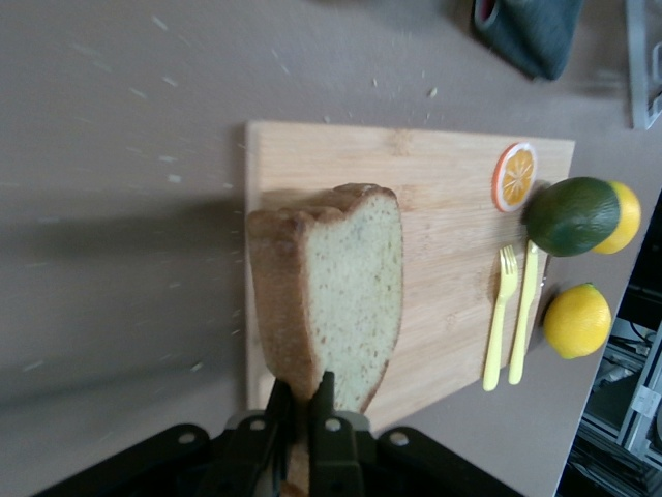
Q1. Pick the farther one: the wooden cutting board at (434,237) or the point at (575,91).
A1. point at (575,91)

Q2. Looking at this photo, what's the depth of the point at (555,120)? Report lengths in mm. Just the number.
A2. 380

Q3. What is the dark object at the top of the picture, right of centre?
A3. A dark piece of fabric

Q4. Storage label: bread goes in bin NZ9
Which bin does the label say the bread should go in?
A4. Bin NZ9

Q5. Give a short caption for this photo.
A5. Robot gripper at a loaf of bread

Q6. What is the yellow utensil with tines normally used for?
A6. It is used for picking up food to eat.

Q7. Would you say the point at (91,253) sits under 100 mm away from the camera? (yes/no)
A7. No

